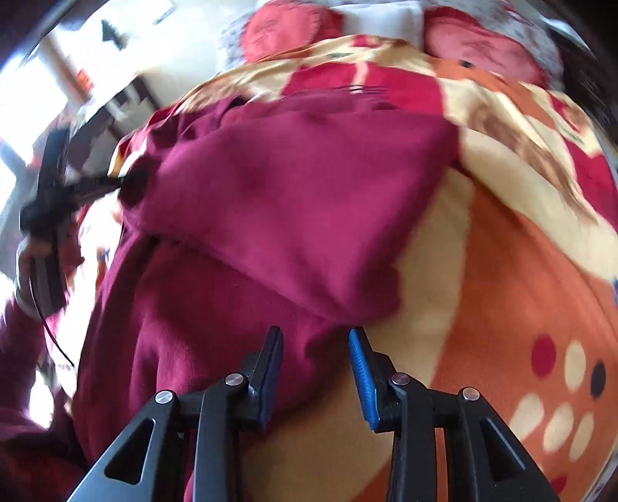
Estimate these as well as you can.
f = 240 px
* **direct distance the surface at (497, 356)–the surface at (240, 227):** 20.4 cm
* **distance from camera to the surface at (299, 307):** 14.5 cm
* **which nearer the surface at (190, 244) or the surface at (493, 310):** the surface at (493, 310)
* **far object the surface at (240, 227) vs the surface at (186, 246):** the surface at (186, 246)
* **the surface at (147, 255) or the surface at (497, 356) farther away:** the surface at (147, 255)
